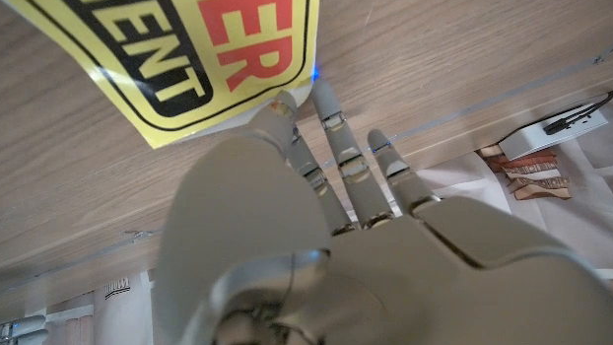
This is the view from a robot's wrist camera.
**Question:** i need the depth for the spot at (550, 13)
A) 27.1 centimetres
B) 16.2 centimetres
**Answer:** B

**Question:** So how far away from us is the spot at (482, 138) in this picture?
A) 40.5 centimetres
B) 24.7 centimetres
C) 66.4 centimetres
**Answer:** A

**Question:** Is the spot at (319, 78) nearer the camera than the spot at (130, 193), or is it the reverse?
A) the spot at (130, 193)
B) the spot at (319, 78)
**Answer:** B

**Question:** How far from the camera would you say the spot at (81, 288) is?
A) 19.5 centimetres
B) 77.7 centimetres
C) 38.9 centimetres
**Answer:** C

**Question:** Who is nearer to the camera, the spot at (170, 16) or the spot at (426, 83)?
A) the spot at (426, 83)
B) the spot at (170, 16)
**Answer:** B

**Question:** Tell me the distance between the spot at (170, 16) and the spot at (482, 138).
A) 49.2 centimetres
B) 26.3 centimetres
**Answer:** A

